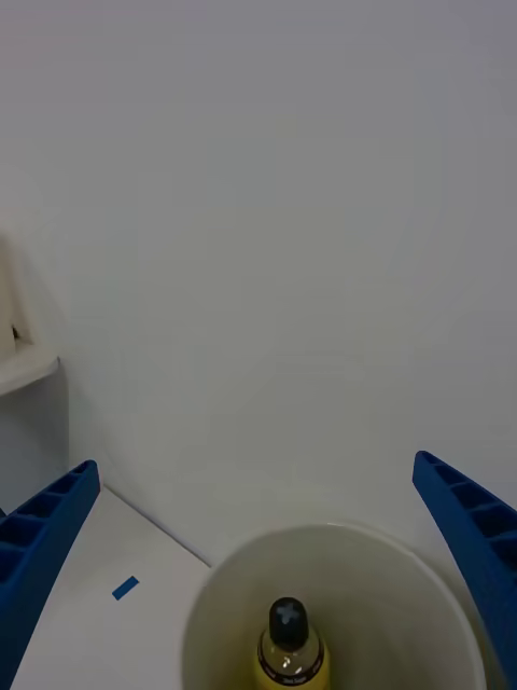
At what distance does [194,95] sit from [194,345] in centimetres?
23.6

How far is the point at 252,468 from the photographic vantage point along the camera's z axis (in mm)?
468

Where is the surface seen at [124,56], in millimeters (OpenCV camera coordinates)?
(-119, -267, 383)

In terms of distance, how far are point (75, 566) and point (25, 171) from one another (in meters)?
0.59

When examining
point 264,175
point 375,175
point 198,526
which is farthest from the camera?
point 198,526

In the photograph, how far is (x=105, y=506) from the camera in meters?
0.76

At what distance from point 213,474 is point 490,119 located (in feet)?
1.47

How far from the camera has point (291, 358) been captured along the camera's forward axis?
0.37 meters

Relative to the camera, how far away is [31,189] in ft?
1.92

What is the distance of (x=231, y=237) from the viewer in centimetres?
37.3

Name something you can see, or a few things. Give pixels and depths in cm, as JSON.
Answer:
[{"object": "bottle", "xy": [290, 647], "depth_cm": 30.7}]

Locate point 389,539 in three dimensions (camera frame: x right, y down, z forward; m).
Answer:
(0.114, 0.162, 0.356)

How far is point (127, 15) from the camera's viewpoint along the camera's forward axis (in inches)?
14.33

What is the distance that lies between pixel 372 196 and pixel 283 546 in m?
0.31

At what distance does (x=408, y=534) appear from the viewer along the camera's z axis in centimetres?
35.1

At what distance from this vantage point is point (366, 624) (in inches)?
14.65

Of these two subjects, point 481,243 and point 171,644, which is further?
point 171,644

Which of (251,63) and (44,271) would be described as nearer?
(251,63)
